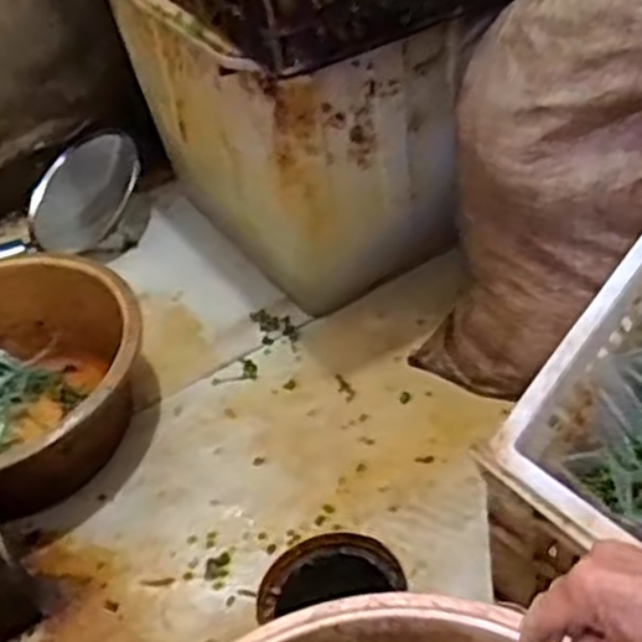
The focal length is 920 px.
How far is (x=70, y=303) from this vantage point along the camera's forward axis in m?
1.264

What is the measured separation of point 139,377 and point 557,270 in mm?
591

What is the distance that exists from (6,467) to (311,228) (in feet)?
1.570

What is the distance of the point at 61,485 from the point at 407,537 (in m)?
0.401

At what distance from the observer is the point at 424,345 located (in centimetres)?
120.7

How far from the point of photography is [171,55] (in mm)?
1189

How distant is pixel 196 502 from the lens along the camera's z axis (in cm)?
111.1

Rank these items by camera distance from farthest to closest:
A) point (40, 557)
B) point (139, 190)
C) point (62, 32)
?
point (139, 190) → point (62, 32) → point (40, 557)

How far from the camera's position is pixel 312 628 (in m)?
0.615

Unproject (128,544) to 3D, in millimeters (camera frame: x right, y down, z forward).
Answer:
(-215, 250, 1075)

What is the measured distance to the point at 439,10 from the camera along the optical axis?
1.005 metres

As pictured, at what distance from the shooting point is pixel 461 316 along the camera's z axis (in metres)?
1.176

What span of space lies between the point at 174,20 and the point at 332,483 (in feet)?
1.865

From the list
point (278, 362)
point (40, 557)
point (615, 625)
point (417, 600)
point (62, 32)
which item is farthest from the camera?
point (62, 32)

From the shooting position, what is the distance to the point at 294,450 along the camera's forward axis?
114.3 cm

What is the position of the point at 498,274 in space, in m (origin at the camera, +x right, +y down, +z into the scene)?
(0.214, -0.056, 1.091)

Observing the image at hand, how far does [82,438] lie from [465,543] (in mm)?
448

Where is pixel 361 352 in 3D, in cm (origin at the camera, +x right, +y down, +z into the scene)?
(5.5, 4.2, 124.6)

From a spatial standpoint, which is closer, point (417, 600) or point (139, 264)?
point (417, 600)

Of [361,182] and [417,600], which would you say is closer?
[417,600]

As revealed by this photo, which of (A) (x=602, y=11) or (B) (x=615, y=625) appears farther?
(A) (x=602, y=11)

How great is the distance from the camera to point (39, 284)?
1227 millimetres

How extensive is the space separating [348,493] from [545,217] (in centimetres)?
39.5
